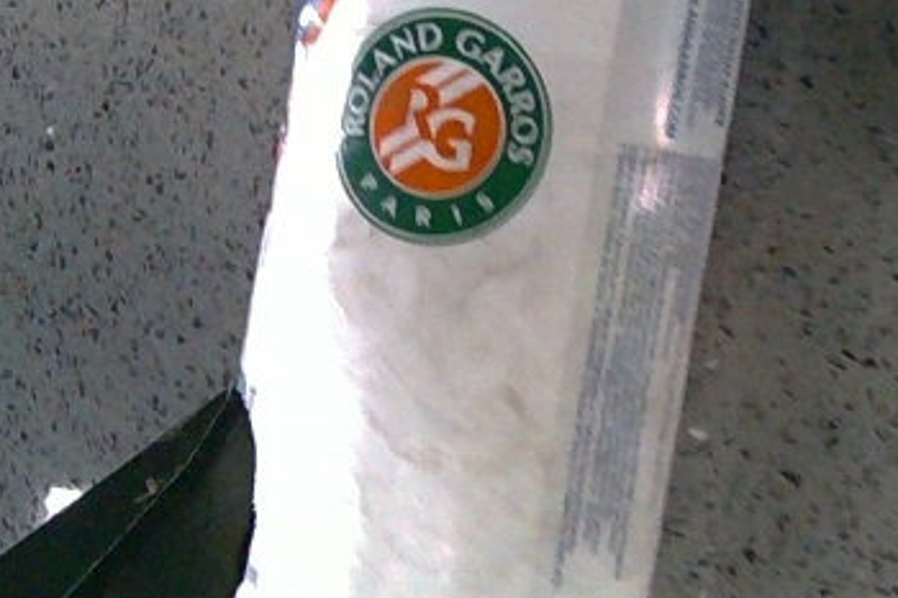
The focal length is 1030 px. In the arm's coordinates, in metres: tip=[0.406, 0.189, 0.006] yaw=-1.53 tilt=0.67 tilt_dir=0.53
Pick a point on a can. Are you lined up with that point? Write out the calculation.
Can: at (501, 291)
Spot straight below the gripper: (794, 348)
Offset right in the image ≈ -0.029 m
Offset up in the image ≈ 0.011 m
Image right, in the arm's axes = (cos(yaw), sin(yaw)) = (cos(-1.53), sin(-1.53)) = (0.041, -0.999)
Image up, in the arm's axes = (-sin(yaw), cos(yaw)) = (0.999, 0.041)
Move = offset right · image right + offset up · image up = -0.029 · (0.041, -0.999) + 0.011 · (0.999, 0.041) = (0.010, 0.029) m
Goal = tip + move = (0.406, 0.189) + (0.010, 0.029) = (0.416, 0.218) m
Length of the move = √(0.010² + 0.029²) = 0.031 m
Lined up (within 0.02 m)? 0.031 ≥ 0.02, so no
